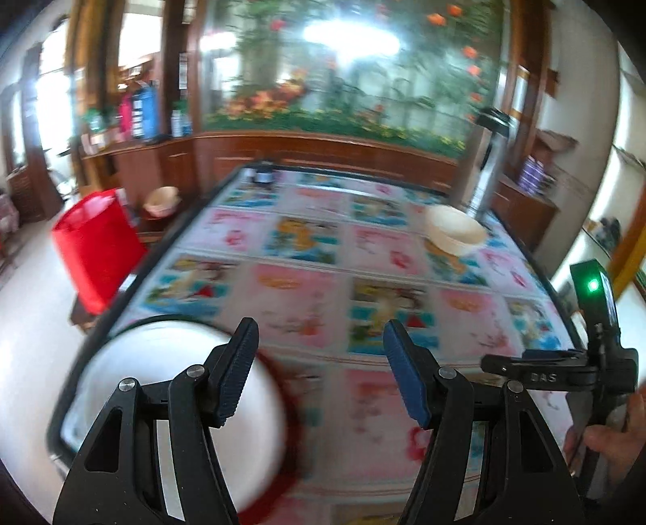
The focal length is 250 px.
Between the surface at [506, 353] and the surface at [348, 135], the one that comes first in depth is the surface at [506, 353].
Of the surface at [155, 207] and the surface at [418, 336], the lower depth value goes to the surface at [418, 336].
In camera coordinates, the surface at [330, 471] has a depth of 16.9cm.
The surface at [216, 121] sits 117.8cm from the camera.
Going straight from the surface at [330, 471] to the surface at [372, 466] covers 4.0cm.
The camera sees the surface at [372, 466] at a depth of 17.4cm.
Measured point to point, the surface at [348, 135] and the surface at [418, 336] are 121.8cm apart.
